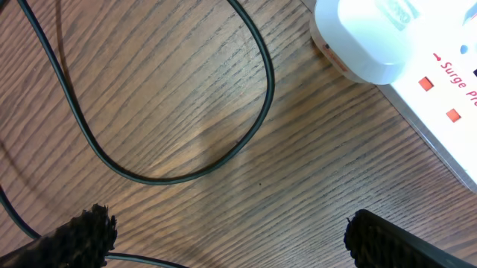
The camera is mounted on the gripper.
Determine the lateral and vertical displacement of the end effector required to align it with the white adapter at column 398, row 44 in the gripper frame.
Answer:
You'd move 0.064 m right and 0.064 m up.
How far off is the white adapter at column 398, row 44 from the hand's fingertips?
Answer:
Around 0.095 m to the white adapter at column 398, row 44.
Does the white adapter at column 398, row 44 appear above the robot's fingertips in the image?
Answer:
Yes.
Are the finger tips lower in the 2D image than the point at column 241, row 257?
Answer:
No.
